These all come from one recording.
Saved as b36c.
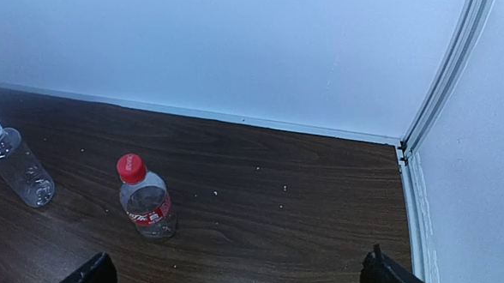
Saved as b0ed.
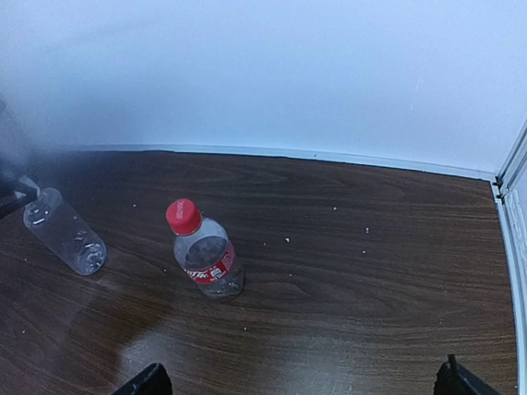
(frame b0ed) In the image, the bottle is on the left.
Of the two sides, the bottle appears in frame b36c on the left.
